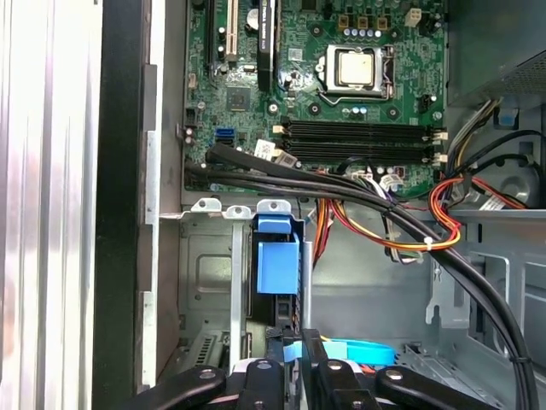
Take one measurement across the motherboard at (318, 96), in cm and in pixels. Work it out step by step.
Physical size ≈ 24.5 cm
Endpoints: (186, 94), (442, 98)
Size in the image = √((442 − 186)² + (98 − 94)²) = 256 px
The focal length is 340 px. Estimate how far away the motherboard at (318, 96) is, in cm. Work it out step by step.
Depth = focal length × physical size ÷ size in the image = 340 × 24.5 ÷ 256 = 32.5 cm
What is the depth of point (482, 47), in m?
0.28
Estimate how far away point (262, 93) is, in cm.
31.4
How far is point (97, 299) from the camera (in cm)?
15.1
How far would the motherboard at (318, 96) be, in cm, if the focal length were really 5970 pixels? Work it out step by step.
Depth = focal length × physical size ÷ size in the image = 5970 × 24.5 ÷ 256 = 571.3 cm
